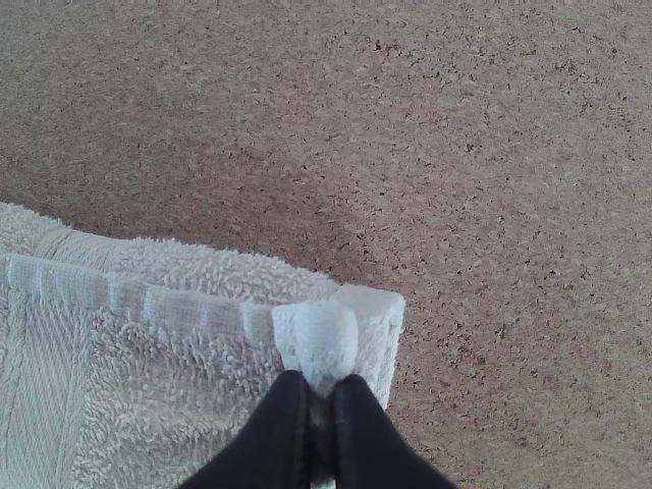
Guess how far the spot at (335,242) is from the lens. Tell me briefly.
5.3 in.
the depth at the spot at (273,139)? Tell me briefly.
5.4 in, roughly.
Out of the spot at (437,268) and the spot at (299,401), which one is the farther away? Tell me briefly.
The spot at (437,268) lies farther out.
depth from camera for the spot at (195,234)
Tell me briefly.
Around 5.4 in.
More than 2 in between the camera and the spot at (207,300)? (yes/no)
yes
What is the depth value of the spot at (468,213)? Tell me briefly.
Its depth is about 5.2 in.
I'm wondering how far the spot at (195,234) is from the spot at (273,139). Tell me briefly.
That's roughly 1.2 in.
